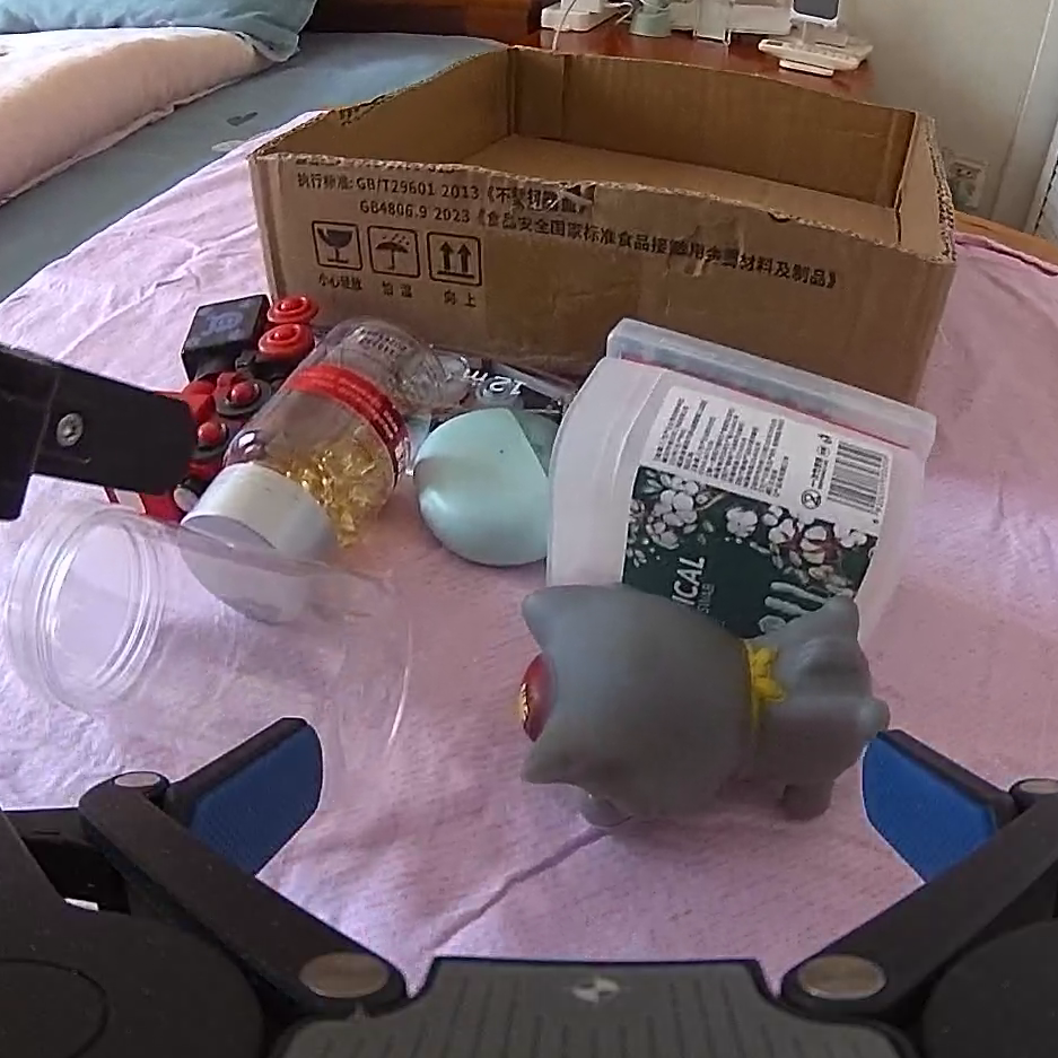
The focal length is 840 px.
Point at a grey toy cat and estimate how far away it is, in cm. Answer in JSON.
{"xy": [652, 708], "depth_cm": 16.3}
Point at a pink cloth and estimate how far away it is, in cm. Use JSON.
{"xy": [1052, 631], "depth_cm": 23.3}
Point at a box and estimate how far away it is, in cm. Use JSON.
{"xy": [513, 203], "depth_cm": 26.0}
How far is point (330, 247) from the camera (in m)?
0.290
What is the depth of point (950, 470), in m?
0.287
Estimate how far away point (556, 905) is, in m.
0.169
